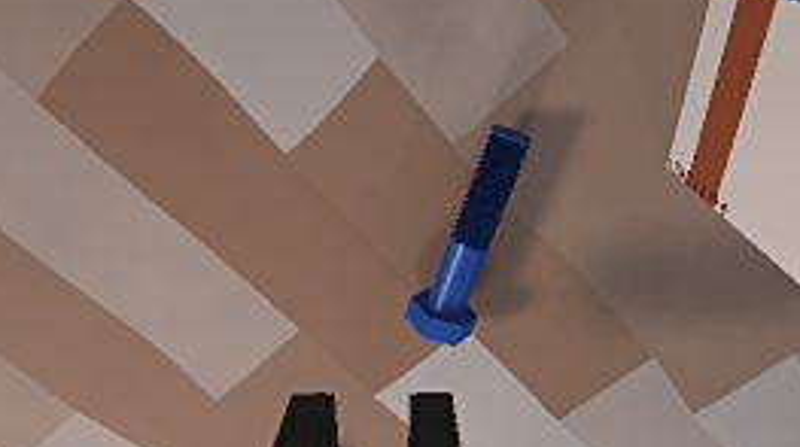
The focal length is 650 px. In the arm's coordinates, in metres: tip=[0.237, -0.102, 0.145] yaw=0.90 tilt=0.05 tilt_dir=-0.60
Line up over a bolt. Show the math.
Bolt: at (469, 241)
Spot straight below the gripper: (382, 312)
Gap right in the image ~ 0.026 m
Gap up in the image ~ 0.030 m
Image right, in the arm's axes = (cos(yaw), sin(yaw)) = (cos(0.90), sin(0.90)) = (0.622, 0.783)
Image up, in the arm's axes = (-sin(yaw), cos(yaw)) = (-0.783, 0.622)
Move = gap right * image right + gap up * image up = 0.026 * (0.622, 0.783) + 0.030 * (-0.783, 0.622) = (-0.007, 0.039) m
Goal = tip + move = (0.237, -0.102) + (-0.007, 0.039) = (0.230, -0.063) m
Distance to move = sqrt((-0.007)**2 + 0.039**2) = 0.040 m
Lined up to begin with (within 0.02 m)? 0.040 >= 0.02, so no
